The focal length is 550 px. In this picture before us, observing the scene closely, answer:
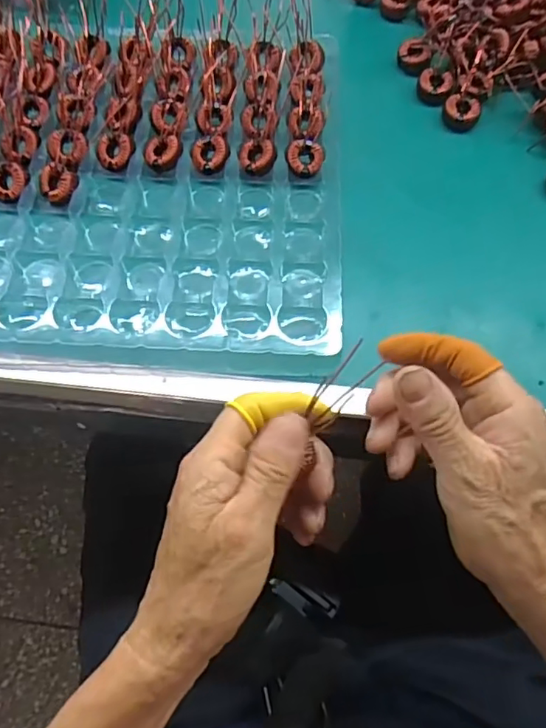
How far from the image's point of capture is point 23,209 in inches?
14.61

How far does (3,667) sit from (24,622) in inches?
2.69

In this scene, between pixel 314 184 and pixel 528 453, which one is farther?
pixel 314 184

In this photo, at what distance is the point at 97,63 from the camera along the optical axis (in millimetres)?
433

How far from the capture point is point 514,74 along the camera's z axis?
0.43m

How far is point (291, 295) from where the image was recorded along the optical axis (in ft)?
1.17

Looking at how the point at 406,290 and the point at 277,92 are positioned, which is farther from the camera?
the point at 277,92

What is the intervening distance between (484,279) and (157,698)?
30.9 cm

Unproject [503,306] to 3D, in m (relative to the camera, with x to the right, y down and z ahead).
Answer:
(0.150, -0.038, 0.361)

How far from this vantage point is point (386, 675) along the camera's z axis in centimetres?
42.3

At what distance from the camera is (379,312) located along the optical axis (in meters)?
0.35

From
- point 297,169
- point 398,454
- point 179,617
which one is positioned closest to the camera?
point 179,617

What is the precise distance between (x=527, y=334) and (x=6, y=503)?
970 mm

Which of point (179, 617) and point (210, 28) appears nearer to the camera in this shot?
point (179, 617)

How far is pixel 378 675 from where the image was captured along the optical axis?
0.42 metres

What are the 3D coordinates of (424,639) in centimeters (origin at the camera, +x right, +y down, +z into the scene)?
(11.8, 21.4, 43.0)

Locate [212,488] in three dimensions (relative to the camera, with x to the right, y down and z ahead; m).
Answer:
(-0.027, 0.055, 0.246)

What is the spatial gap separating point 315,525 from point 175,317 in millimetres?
157

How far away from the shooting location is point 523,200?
0.40m

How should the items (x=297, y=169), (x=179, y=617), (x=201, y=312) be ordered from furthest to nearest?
1. (x=297, y=169)
2. (x=201, y=312)
3. (x=179, y=617)

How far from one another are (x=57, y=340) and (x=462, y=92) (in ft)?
1.15

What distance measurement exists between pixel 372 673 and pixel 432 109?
0.44 metres

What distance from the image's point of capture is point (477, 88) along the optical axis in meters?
0.42
